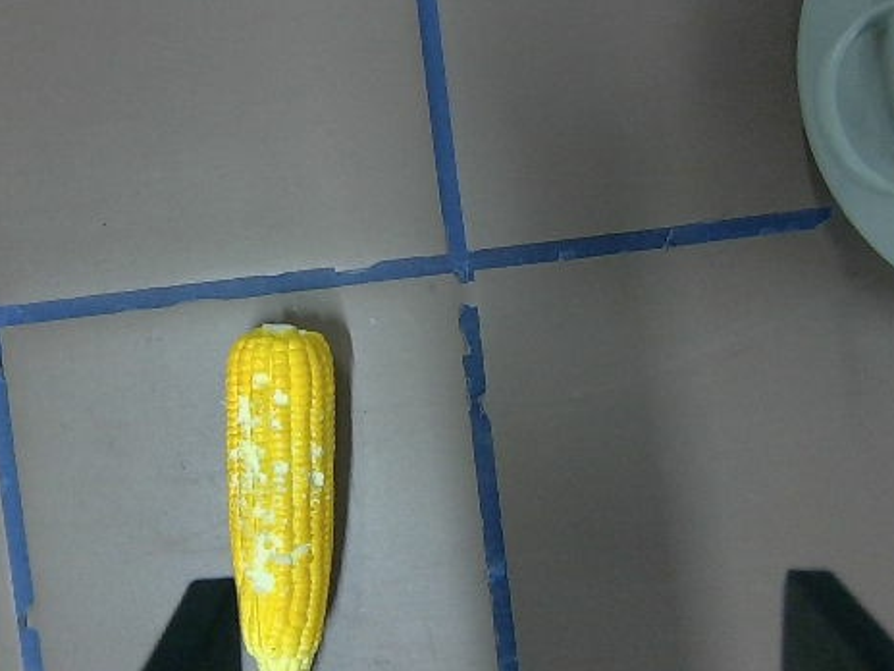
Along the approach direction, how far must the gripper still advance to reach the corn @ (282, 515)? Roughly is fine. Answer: Roughly 0.23 m ahead of the tips.
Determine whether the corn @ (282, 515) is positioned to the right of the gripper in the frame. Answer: No
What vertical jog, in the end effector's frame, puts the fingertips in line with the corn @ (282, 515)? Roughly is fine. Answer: You'd move 0.08 m down.
